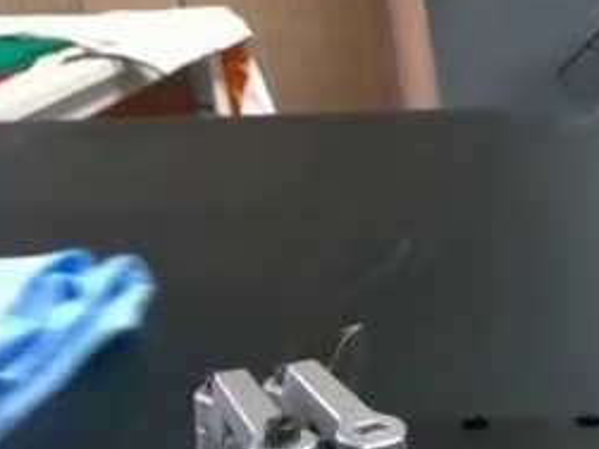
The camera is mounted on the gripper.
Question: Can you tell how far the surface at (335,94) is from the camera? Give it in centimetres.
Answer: around 214.7cm

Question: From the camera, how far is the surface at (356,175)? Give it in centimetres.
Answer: around 57.5cm

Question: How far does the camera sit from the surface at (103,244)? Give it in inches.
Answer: around 21.9in

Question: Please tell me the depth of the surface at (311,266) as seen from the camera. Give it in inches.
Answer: around 18.4in

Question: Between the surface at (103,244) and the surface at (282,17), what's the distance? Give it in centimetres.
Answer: around 158.3cm

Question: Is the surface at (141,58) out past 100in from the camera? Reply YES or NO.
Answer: NO

